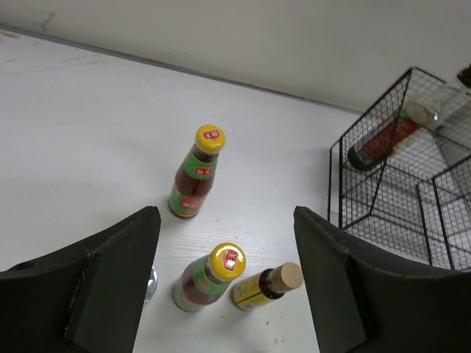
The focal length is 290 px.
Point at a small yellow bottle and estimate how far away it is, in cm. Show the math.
Location: (267, 286)
Opposite edges: (261, 272), (274, 300)
Size in pixels = sqrt((274 - 261)^2 + (300 - 272)^2) = 31 px
Real size ≈ 3.5 cm
Distance = focal length * real size / size in pixels = 290 * 3.5 / 31 = 32.7 cm
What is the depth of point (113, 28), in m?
0.546
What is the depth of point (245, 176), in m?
0.536
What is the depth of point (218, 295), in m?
0.305
